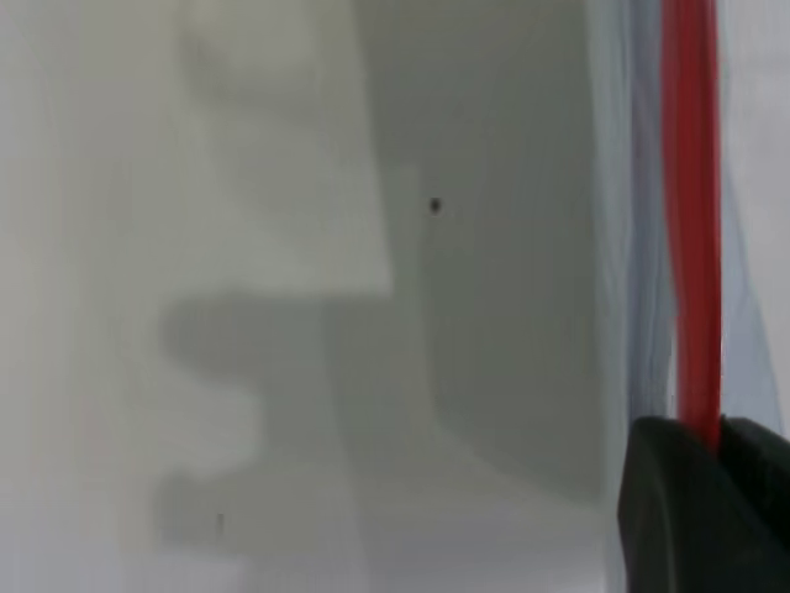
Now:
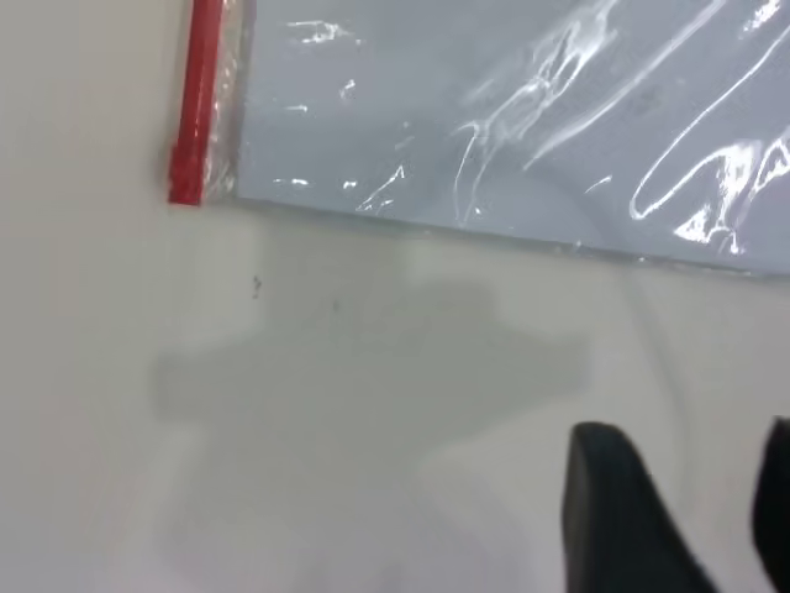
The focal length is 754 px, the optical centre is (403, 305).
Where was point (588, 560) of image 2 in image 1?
on the gripper
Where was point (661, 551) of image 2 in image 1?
on the gripper
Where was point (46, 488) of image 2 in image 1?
out of view
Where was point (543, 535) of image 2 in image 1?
out of view
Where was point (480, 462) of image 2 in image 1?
out of view
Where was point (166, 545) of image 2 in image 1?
out of view
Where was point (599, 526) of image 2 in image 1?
on the gripper
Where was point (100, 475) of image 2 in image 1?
out of view
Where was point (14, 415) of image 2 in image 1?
out of view
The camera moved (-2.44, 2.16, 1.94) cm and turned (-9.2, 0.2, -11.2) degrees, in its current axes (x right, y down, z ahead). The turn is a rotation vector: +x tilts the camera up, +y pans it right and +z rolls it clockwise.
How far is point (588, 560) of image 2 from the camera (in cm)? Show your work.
In image 1: it moves with the camera, so can't triangulate
Estimated depth ~ 8.8 cm
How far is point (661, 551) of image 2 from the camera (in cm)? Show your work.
In image 1: it moves with the camera, so can't triangulate
Estimated depth ~ 8.8 cm
